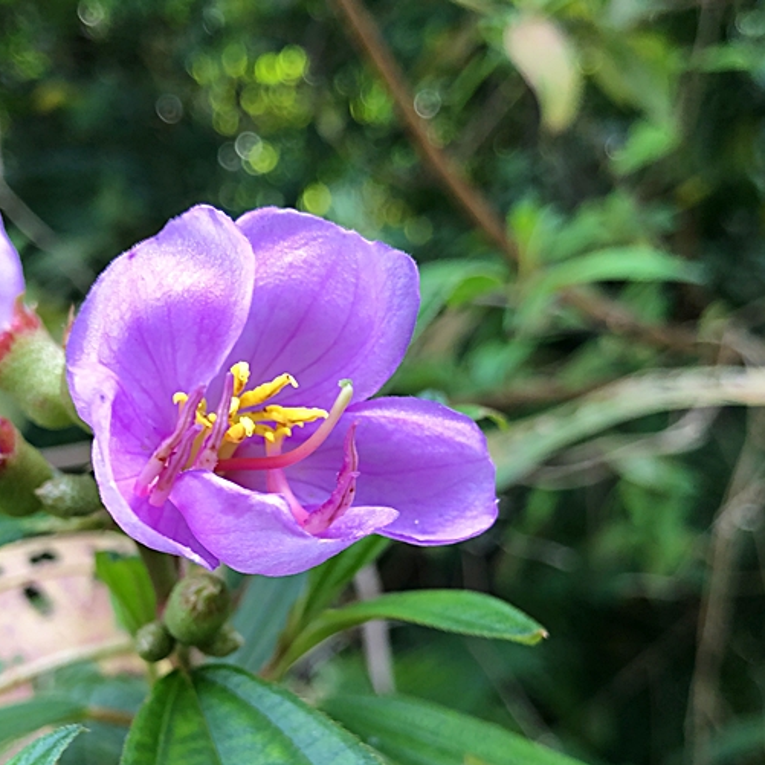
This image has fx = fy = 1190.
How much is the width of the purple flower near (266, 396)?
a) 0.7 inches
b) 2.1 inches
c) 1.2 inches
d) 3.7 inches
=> b
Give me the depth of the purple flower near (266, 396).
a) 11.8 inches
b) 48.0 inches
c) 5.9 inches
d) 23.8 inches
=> c
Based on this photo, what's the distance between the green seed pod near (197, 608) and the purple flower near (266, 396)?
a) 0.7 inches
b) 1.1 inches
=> b
